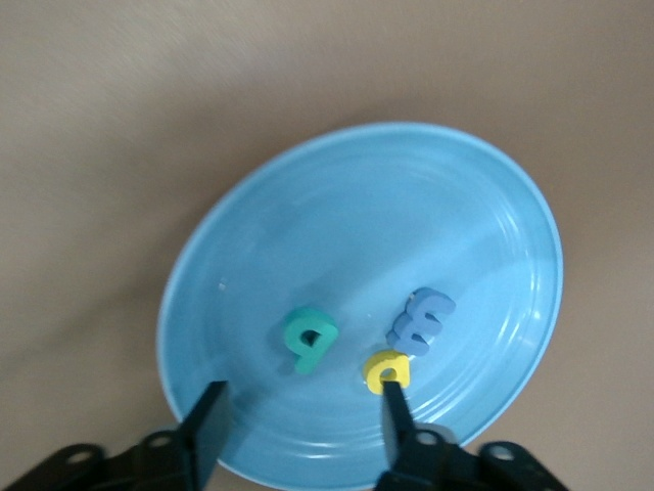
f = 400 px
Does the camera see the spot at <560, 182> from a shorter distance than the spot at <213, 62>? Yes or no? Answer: No.
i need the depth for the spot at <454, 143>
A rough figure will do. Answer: 163 mm, roughly.
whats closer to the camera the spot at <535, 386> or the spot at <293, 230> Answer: That would be the spot at <293, 230>.
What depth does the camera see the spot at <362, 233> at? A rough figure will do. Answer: The camera is 190 mm from the spot at <362, 233>.
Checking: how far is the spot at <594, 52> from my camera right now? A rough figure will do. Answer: 195 mm.
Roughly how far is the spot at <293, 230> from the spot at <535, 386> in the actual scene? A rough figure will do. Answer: Roughly 208 mm.
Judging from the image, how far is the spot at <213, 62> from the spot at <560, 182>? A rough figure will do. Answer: Somewhere around 187 mm.
